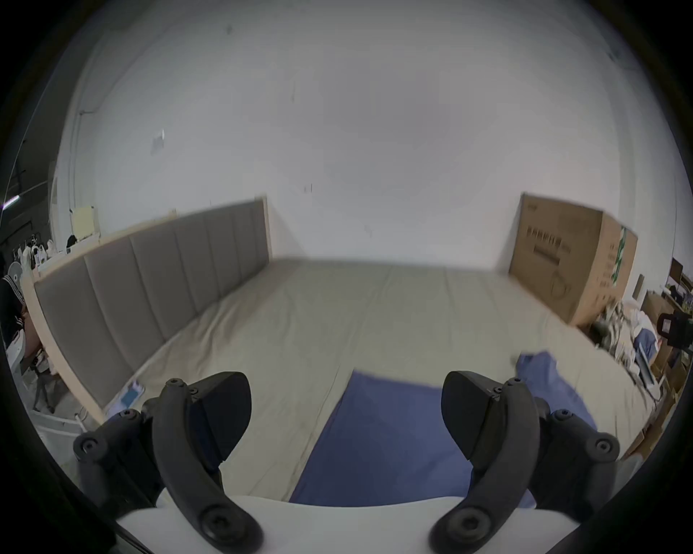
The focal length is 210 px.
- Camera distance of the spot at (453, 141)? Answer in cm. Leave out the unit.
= 82
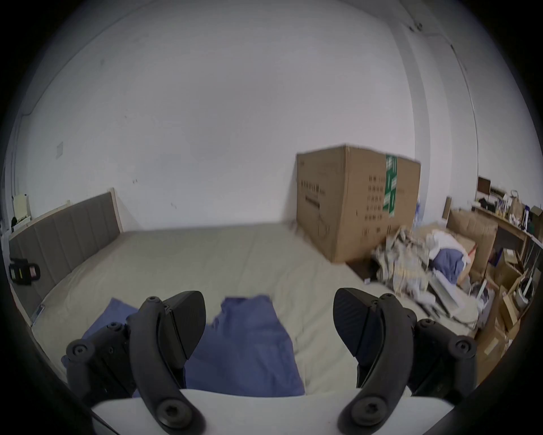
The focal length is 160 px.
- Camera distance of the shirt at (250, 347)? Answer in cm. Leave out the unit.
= 31
